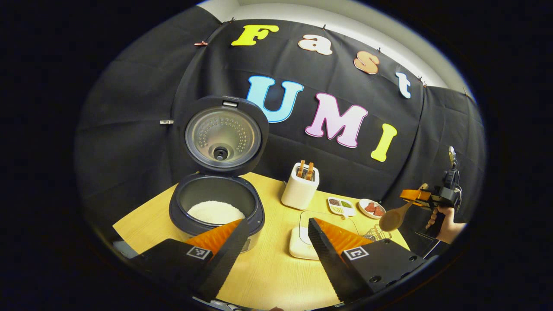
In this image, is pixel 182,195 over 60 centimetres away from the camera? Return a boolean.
False
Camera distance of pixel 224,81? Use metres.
About 0.685 metres from the camera.
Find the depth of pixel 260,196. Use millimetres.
Estimated at 600 millimetres.
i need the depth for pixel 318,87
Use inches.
That's 26.7 inches.
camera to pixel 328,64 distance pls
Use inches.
I'd estimate 24.5 inches.
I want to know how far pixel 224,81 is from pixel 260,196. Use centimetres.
Roughly 77.6 centimetres.
